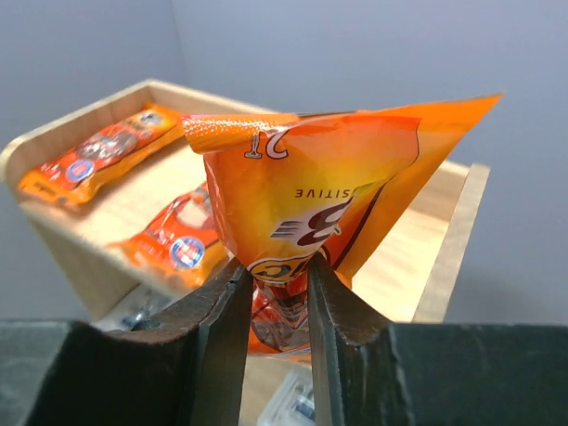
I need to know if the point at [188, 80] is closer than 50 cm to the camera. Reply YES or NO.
NO
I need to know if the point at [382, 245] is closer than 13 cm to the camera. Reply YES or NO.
NO
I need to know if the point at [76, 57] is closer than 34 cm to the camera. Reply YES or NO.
NO
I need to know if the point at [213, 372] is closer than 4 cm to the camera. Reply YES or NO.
NO
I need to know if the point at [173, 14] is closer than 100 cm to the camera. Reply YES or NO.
YES
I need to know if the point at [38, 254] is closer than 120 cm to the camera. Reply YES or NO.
YES
